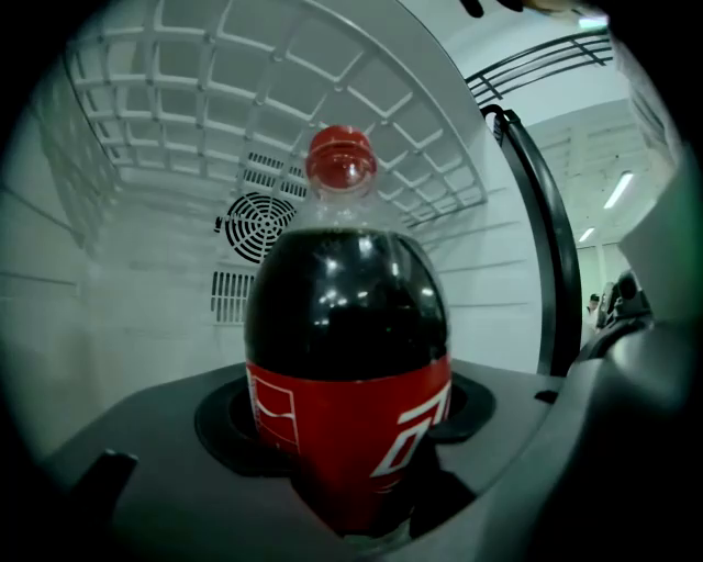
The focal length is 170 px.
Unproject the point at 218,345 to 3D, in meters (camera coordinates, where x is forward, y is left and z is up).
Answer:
(0.129, 0.129, -0.065)

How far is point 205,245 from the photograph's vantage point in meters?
0.13

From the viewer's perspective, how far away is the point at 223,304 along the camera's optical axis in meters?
0.14

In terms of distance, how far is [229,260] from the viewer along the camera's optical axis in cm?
14.2

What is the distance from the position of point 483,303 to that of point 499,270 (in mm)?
37

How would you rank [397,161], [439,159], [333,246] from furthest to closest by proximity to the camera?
[439,159], [397,161], [333,246]

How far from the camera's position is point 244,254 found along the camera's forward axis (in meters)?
0.15

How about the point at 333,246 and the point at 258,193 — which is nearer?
the point at 333,246

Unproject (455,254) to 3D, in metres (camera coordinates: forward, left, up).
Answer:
(0.173, -0.121, 0.028)

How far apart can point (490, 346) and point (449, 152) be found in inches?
9.53

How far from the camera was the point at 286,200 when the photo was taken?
167 millimetres

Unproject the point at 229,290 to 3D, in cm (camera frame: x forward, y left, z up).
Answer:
(14.1, 12.0, -1.2)

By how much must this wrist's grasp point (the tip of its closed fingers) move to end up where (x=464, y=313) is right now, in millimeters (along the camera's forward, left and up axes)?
(49, -116, 15)

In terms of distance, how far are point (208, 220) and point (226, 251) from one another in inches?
1.52

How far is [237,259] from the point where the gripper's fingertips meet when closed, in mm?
145

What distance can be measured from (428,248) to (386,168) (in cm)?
11.9

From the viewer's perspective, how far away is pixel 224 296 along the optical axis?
13.8 centimetres

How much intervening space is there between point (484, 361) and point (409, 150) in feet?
0.68

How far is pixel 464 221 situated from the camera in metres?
0.17

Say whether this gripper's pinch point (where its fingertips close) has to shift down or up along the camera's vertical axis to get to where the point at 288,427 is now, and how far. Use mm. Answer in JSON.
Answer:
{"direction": "down", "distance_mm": 24}

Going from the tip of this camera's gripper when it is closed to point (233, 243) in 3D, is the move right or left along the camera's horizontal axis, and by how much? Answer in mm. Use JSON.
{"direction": "left", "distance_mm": 125}

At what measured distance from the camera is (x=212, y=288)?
5.21 inches

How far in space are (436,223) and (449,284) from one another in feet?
0.26

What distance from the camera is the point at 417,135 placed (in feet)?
0.54

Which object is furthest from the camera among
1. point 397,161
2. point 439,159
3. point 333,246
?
point 439,159

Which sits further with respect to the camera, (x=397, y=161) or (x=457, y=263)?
(x=457, y=263)

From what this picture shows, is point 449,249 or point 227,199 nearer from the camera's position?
point 227,199
